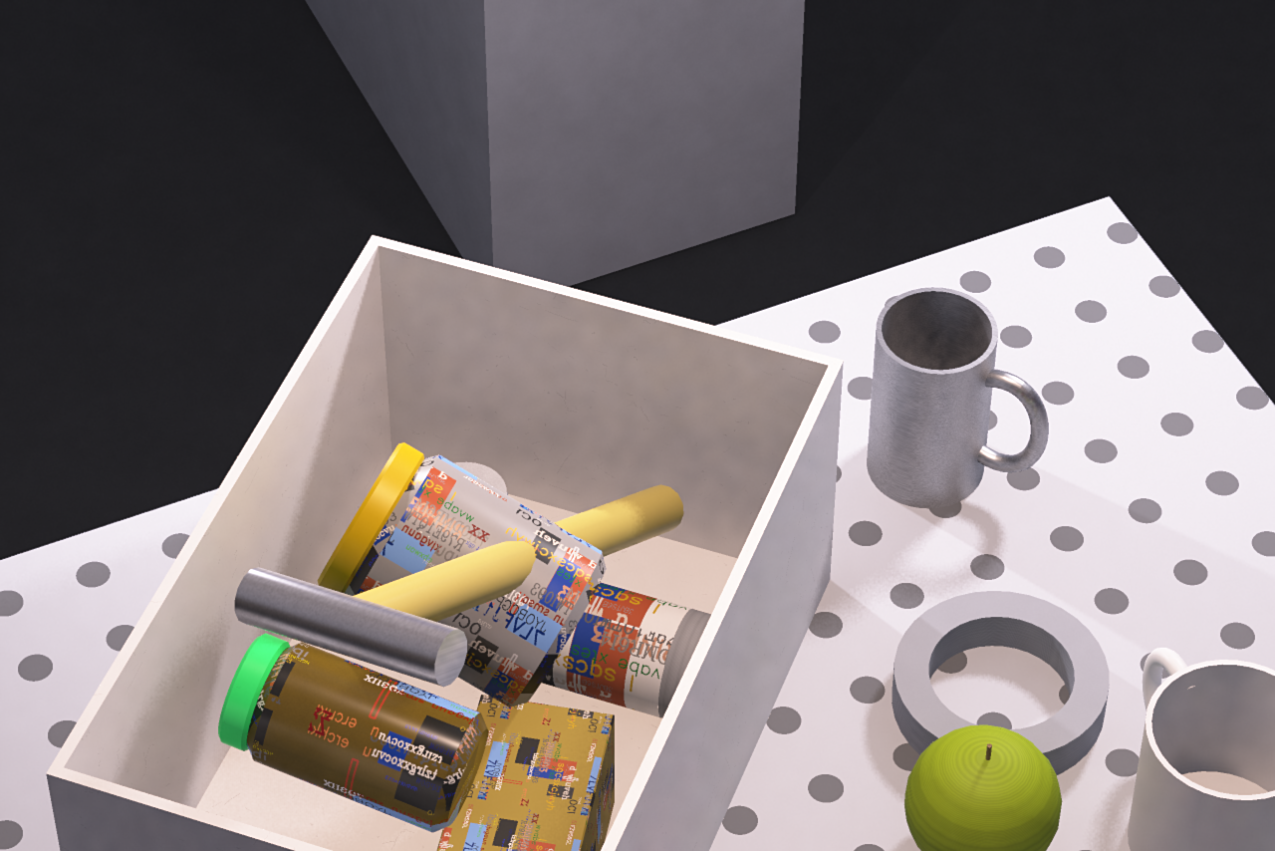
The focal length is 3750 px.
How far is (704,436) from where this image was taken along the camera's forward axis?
197.5cm

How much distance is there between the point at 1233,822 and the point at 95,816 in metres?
0.55

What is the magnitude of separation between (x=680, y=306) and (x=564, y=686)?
4.786ft

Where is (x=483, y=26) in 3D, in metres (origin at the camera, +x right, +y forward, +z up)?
(-0.129, 3.134, 0.333)

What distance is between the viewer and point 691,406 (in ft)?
6.44

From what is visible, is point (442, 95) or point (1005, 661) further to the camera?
point (442, 95)

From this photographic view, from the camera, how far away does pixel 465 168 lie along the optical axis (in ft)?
10.89

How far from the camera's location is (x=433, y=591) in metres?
1.75

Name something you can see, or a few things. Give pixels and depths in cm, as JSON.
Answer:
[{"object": "mug", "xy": [1209, 749], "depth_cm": 192.2}]

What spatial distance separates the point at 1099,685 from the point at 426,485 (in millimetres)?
379

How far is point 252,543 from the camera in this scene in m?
1.90

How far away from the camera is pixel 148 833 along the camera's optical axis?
1.73m

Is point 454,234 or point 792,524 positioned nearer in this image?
point 792,524

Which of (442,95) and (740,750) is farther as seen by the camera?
(442,95)

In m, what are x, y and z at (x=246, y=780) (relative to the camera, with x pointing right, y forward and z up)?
(-0.201, 1.931, -0.183)

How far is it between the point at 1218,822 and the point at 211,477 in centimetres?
156.0

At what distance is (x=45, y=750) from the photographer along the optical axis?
76.67 inches

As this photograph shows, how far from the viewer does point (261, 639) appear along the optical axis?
1.81m
